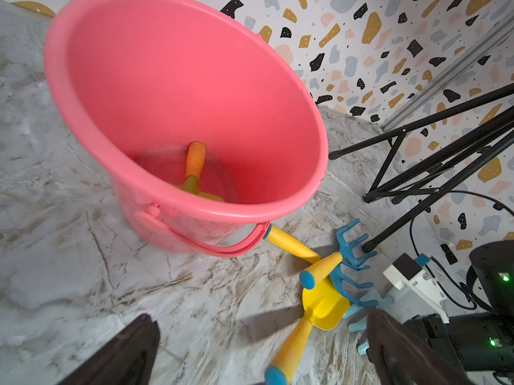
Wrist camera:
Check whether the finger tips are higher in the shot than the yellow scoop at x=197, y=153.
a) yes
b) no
b
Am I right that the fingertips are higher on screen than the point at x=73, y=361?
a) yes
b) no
a
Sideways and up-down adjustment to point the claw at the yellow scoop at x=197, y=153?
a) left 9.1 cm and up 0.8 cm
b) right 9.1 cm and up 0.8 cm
a
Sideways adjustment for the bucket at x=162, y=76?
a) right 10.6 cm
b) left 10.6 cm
b
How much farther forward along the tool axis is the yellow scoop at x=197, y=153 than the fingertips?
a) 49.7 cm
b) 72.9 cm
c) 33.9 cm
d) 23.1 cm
d
